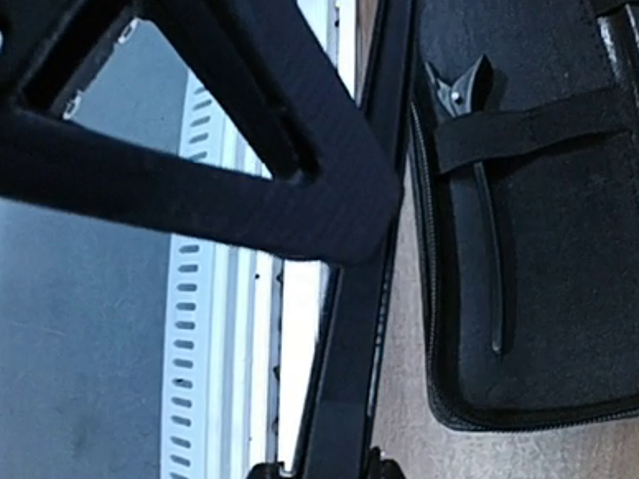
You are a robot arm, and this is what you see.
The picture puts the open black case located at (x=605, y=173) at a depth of 0.182 meters.
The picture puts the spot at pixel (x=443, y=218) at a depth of 0.212 meters.
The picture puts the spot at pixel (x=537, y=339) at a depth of 0.188 meters.
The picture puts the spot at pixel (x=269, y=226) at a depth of 0.078 meters.
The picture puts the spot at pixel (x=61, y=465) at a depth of 0.372 meters.
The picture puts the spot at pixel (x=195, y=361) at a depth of 0.300 meters.
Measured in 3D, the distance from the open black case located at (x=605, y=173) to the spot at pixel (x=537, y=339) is 0.064 meters.
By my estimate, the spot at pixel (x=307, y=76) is 0.076 meters from the camera.
